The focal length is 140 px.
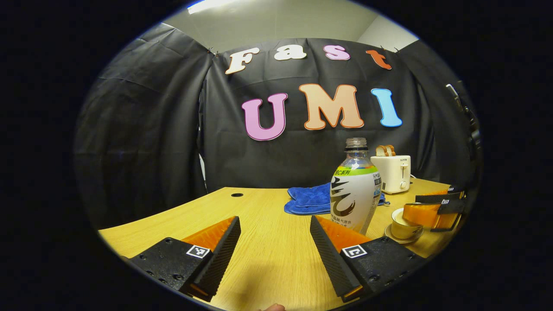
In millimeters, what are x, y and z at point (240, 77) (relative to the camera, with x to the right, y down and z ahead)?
(-196, -507, 627)

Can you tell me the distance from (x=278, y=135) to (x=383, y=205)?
1.678 feet

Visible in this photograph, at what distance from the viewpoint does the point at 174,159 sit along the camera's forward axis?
564 mm

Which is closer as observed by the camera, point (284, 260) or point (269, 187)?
point (284, 260)

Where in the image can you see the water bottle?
[355, 190]

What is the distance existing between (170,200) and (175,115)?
506mm

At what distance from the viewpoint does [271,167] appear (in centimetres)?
62.2

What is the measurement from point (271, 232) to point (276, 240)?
30 mm

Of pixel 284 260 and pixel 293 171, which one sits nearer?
pixel 284 260

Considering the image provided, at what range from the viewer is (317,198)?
0.35 meters

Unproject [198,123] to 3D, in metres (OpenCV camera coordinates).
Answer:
(-0.425, -0.212, 0.652)

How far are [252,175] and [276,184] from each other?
12.0cm

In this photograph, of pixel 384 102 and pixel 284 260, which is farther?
pixel 384 102

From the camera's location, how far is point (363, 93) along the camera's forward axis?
21.41 inches

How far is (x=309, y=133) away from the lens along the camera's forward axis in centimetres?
59.9

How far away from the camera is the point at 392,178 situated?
1.036ft

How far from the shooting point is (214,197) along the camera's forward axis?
18.06 inches

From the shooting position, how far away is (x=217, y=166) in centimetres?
63.6
